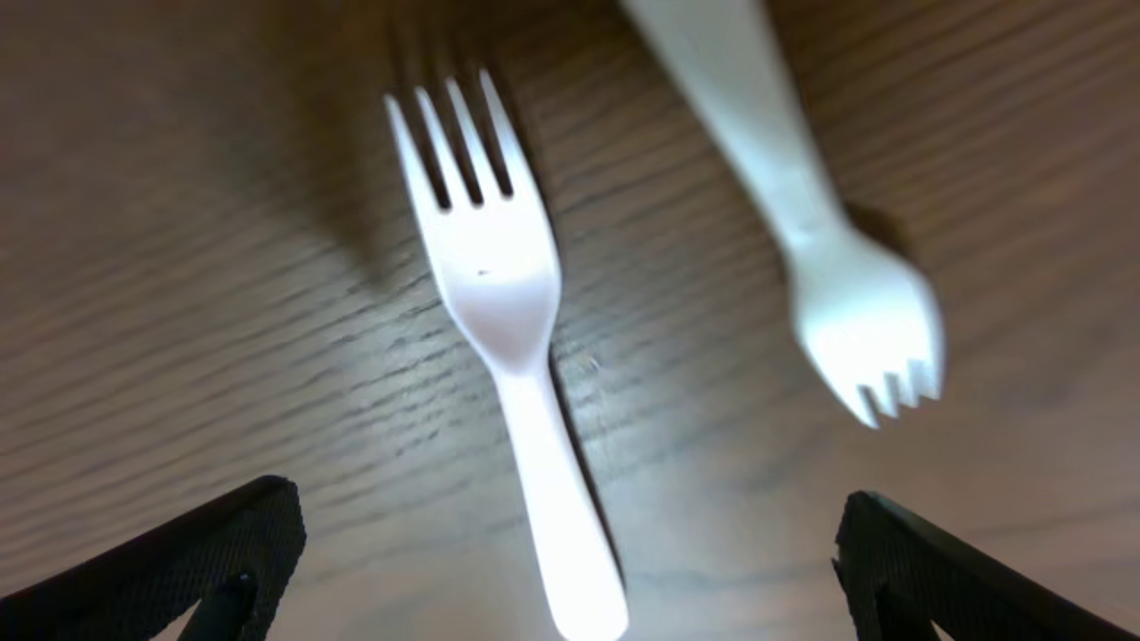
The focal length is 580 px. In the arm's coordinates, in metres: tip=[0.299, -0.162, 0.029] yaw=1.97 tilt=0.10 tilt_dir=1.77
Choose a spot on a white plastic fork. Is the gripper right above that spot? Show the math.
White plastic fork: at (488, 241)
Where the gripper would land: (546, 385)
Error right in the image: about -0.011 m
Error up in the image: about 0.035 m
Image right, in the arm's axes = (cos(yaw), sin(yaw)) = (cos(1.97), sin(1.97)) = (-0.389, 0.921)
Image up, in the arm's axes = (-sin(yaw), cos(yaw)) = (-0.921, -0.389)
Move = error right * image right + error up * image up = -0.011 * (-0.389, 0.921) + 0.035 * (-0.921, -0.389) = (-0.028, -0.024) m
New position = tip + move = (0.299, -0.162) + (-0.028, -0.024) = (0.271, -0.186) m
Length of the move = sqrt((-0.028)^2 + (-0.024)^2) = 0.037 m
Lined up (within 0.02 m)? 0.037 >= 0.02, so no
